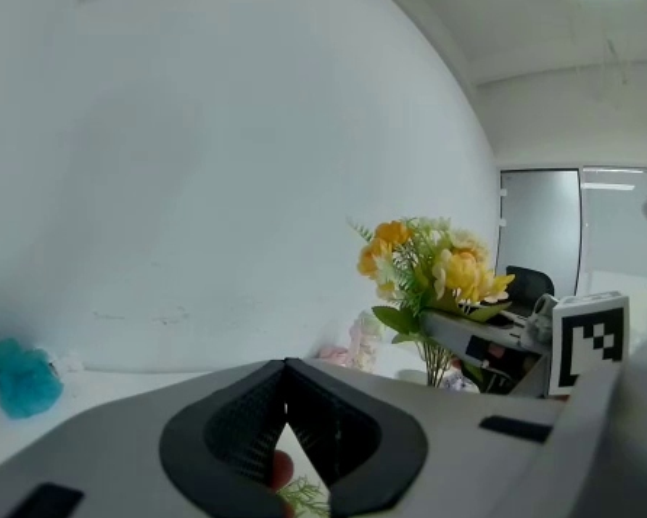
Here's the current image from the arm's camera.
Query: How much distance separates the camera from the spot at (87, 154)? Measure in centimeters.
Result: 22.8 cm
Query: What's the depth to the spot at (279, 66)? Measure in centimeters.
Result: 44.5 cm
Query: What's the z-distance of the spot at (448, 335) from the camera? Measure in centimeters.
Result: 18.6 cm
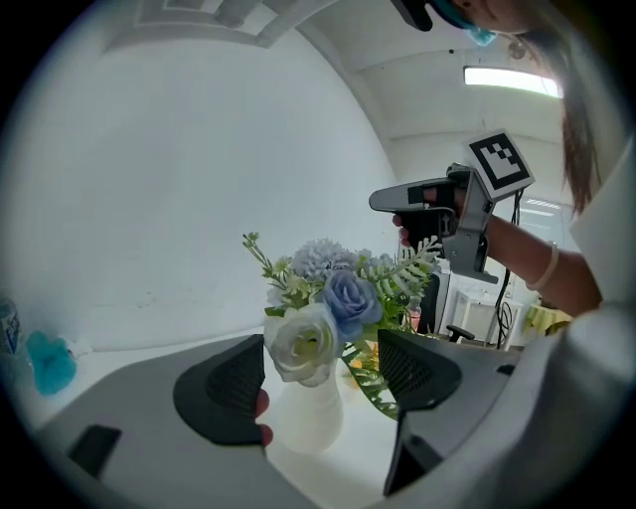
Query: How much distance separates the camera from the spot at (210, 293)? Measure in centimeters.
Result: 38.7 cm
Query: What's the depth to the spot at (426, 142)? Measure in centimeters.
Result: 199.2 cm
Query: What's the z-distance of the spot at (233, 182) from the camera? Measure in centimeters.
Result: 40.6 cm
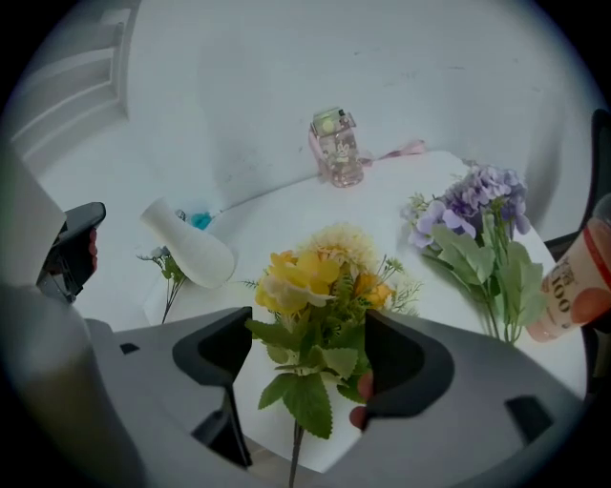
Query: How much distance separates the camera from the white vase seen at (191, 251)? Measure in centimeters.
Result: 22.0 cm
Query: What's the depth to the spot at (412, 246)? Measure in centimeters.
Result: 16.6 cm
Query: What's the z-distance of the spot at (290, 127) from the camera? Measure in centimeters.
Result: 37.3 cm
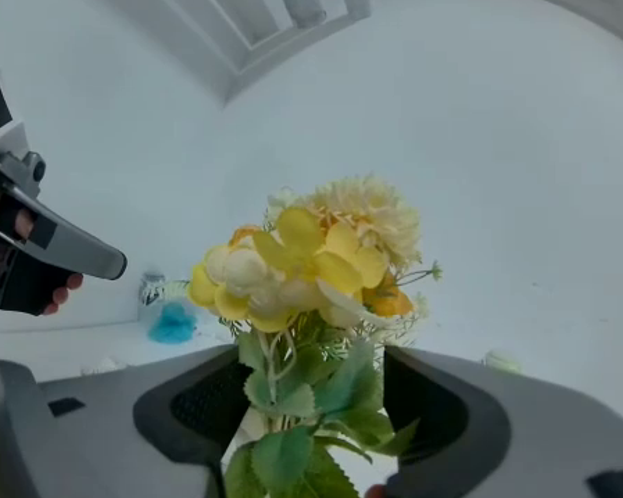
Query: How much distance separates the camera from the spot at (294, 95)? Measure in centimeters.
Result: 59.0 cm
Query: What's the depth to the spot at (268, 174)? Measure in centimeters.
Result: 58.2 cm
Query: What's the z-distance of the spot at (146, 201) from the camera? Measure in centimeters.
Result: 51.2 cm
